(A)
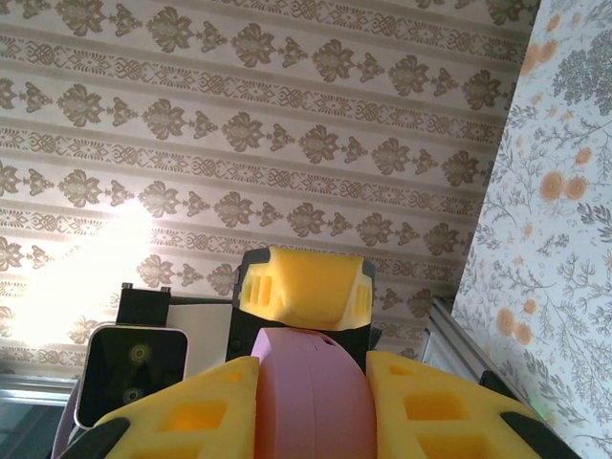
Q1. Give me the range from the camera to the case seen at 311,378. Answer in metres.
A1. 0.075

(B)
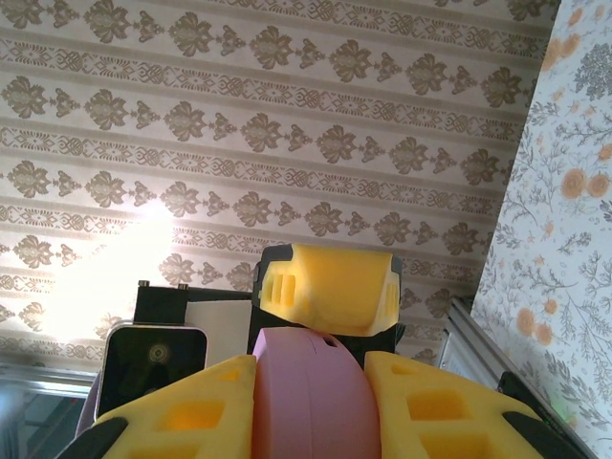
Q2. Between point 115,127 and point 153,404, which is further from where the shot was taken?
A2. point 115,127

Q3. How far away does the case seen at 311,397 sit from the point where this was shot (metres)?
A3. 0.068

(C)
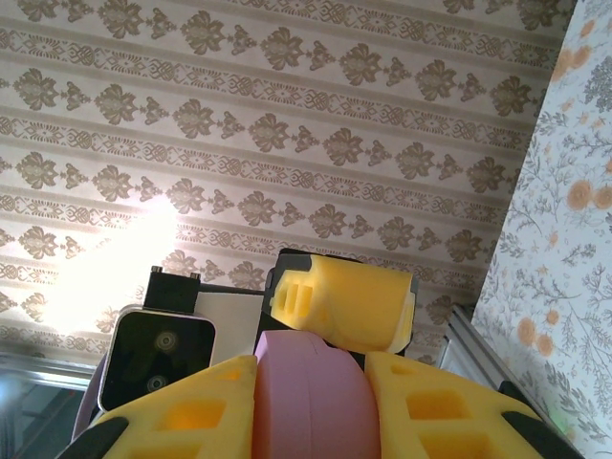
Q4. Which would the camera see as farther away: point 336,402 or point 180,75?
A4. point 180,75

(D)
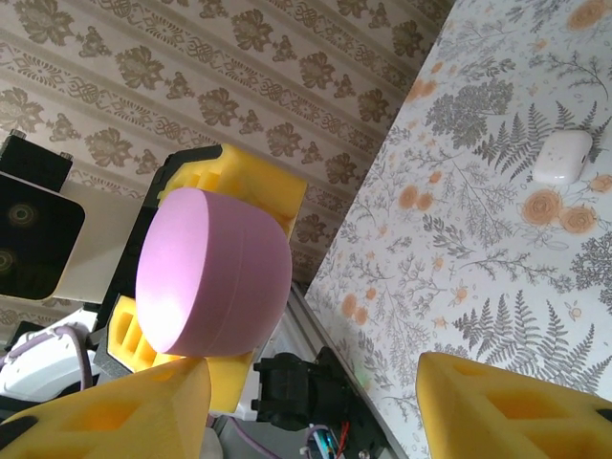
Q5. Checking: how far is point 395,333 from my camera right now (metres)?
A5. 0.517

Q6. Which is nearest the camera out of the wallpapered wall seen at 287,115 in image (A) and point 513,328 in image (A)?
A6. point 513,328 in image (A)

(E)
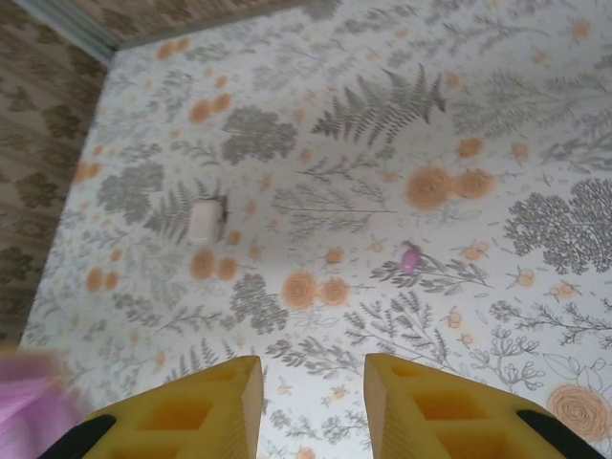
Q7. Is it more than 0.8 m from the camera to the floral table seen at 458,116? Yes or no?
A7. no

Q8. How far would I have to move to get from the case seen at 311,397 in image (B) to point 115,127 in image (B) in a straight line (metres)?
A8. 0.708

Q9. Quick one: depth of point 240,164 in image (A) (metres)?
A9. 0.669

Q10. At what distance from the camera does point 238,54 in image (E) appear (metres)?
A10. 0.560

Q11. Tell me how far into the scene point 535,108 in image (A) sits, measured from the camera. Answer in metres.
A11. 0.541

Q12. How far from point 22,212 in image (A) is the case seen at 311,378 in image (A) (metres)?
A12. 0.781

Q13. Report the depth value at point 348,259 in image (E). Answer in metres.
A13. 0.394

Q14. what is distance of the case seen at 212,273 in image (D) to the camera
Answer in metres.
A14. 0.078

